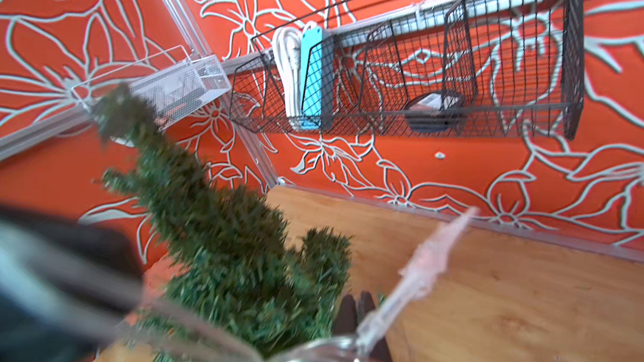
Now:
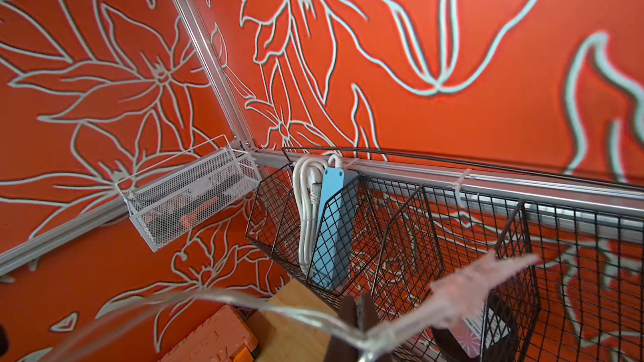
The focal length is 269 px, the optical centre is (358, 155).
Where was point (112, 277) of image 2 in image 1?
[83, 190]
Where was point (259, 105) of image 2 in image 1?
[218, 6]
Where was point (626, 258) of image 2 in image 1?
[528, 37]
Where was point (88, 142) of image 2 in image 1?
[28, 42]
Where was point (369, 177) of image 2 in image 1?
[343, 34]
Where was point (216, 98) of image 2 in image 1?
[166, 8]
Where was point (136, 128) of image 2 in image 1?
[82, 32]
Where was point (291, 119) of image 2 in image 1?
[257, 10]
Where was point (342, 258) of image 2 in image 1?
[327, 102]
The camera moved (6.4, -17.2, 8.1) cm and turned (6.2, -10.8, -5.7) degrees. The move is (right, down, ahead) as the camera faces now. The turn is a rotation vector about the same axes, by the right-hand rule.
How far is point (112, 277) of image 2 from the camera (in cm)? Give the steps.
Same point in image 1: (83, 190)
Lens distortion: small, but non-square pixels can throw off triangulation
Depth by eye ≈ 61.1 cm
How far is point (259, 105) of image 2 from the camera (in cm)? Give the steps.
Same point in image 1: (218, 6)
Lens distortion: small, but non-square pixels can throw off triangulation
Depth by eye ≈ 64.5 cm
